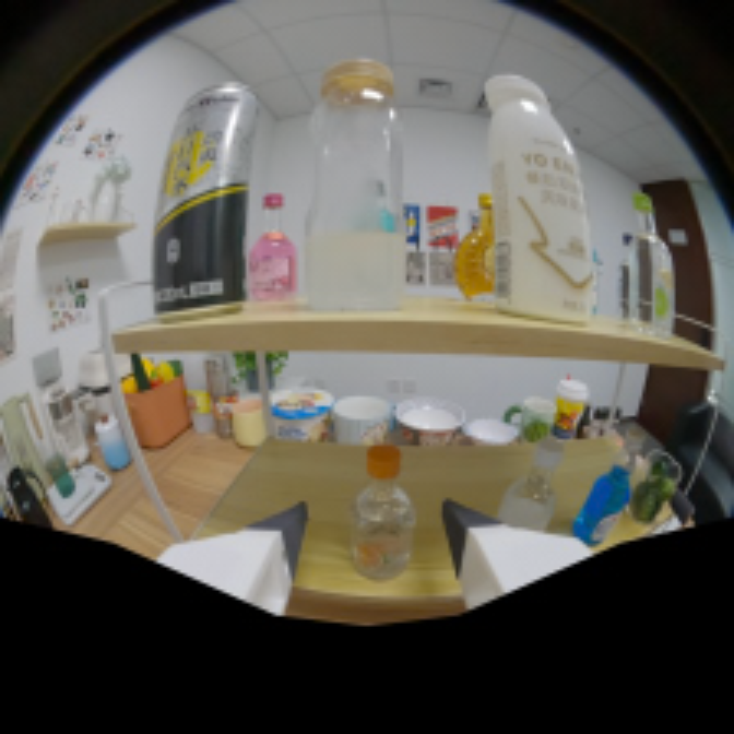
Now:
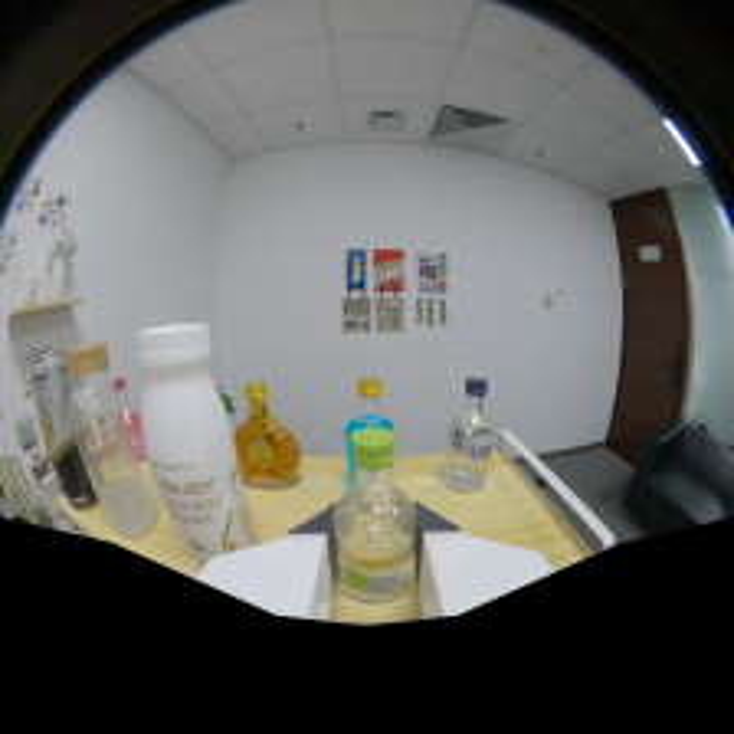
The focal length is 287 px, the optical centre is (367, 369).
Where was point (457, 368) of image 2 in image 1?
hidden
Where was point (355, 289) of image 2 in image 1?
[409, 243]
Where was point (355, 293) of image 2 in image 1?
[409, 246]
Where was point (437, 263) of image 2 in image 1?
hidden
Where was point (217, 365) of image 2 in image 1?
hidden
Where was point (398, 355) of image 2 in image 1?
hidden
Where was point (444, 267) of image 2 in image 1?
hidden
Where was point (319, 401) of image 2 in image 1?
[370, 354]
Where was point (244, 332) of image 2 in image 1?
hidden
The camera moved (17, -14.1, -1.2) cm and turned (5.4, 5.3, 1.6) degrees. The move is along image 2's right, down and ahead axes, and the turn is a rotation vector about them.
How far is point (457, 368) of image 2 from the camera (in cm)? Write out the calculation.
Match in image 1: hidden, so can't triangulate
Depth ≈ 195.1 cm
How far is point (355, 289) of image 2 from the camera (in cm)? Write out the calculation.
Match in image 1: (409, 243)
Lens distortion: too large to triangulate
Depth ≈ 185.2 cm
